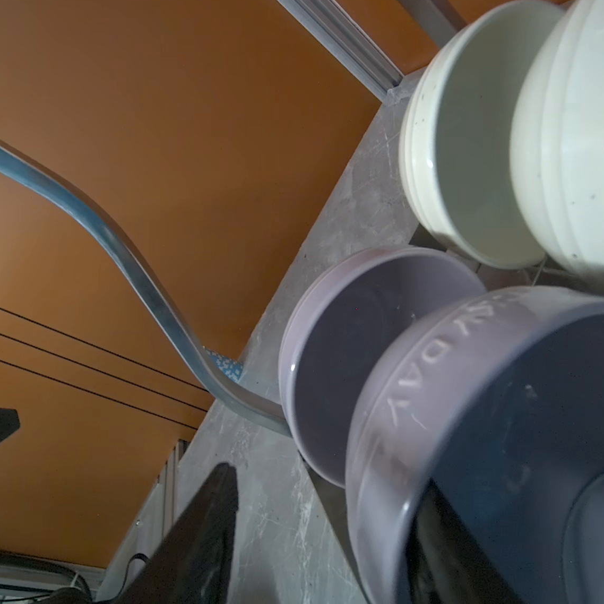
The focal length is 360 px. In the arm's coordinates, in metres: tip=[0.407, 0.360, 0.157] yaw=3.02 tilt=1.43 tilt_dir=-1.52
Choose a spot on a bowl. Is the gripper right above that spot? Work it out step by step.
Bowl: pixel (455, 127)
Going straight down, the gripper lands at: (344, 491)
Error right in the picture ≈ 0.073 m
Error up in the picture ≈ 0.119 m
Picture right, in the arm's axes = (cos(yaw), sin(yaw)) = (cos(3.02), sin(3.02)) = (-0.993, 0.121)
Picture up, in the arm's axes = (-sin(yaw), cos(yaw)) = (-0.121, -0.993)
Move = error right × picture right + error up × picture up = 0.073 × (-0.993, 0.121) + 0.119 × (-0.121, -0.993) = (-0.087, -0.109) m
New position = tip + move = (0.407, 0.360) + (-0.087, -0.109) = (0.320, 0.251) m
Length of the move = √((-0.087)² + (-0.109)²) = 0.139 m
Lined up (within 0.02 m)? 0.139 ≥ 0.02, so no
